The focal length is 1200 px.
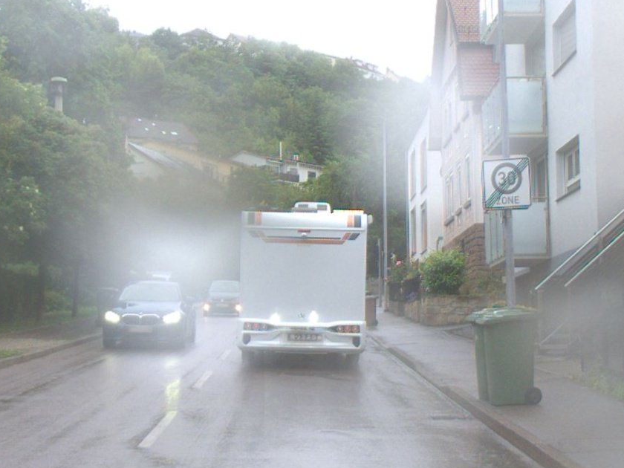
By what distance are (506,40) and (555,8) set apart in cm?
283

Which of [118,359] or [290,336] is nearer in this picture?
[290,336]

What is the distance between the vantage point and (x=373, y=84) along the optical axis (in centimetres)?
2105

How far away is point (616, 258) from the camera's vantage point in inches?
829

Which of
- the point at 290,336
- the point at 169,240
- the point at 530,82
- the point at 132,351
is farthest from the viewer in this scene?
the point at 169,240

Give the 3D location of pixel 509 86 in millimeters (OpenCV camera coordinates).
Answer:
(5531, -3920, 33568)

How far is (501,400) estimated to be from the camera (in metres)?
13.8

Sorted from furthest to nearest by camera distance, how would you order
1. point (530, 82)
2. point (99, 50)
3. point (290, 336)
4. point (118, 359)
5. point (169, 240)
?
point (99, 50)
point (169, 240)
point (530, 82)
point (118, 359)
point (290, 336)

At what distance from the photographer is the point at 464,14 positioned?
42182mm

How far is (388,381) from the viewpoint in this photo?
18315 mm

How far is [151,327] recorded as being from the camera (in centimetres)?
2634

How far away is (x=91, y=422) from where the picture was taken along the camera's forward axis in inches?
500

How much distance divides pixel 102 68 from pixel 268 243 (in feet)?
148

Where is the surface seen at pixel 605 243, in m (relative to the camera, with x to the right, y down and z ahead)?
(5.44, 0.17, 22.21)

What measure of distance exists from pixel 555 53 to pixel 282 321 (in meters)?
11.0

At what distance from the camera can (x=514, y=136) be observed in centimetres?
2827

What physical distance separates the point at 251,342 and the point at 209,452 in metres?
9.71

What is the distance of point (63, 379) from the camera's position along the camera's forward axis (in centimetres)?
1833

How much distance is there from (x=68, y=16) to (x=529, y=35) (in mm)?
33137

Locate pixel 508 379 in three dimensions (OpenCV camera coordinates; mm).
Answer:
(2291, 1620, 13906)

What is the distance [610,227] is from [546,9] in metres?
6.90

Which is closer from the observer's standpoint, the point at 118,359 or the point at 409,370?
the point at 409,370

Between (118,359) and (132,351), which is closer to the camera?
(118,359)
